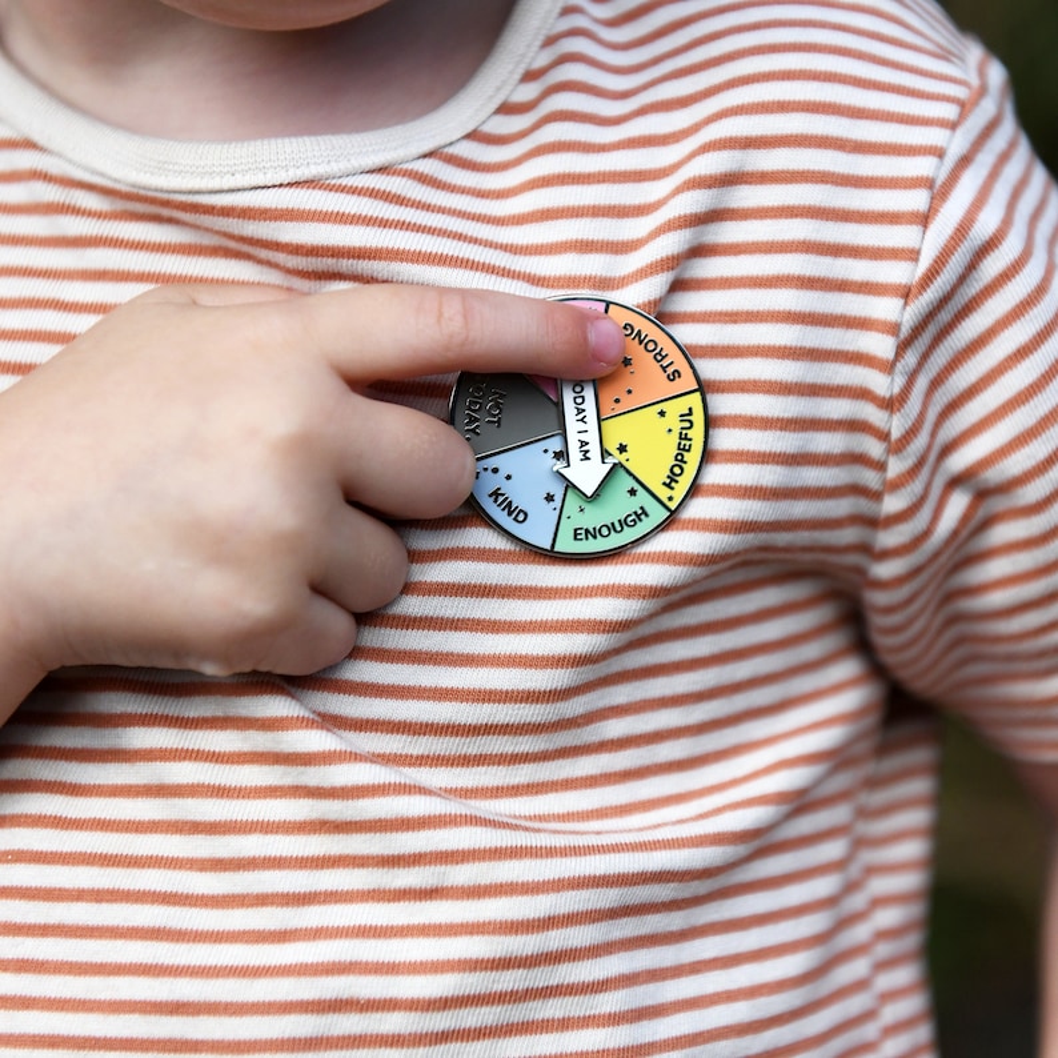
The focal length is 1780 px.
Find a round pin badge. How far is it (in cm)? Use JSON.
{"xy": [586, 445], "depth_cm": 25.8}
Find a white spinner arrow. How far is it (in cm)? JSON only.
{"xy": [582, 439], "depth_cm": 25.8}
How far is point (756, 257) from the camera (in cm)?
26.1
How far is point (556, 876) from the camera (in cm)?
25.6
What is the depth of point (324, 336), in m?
0.25
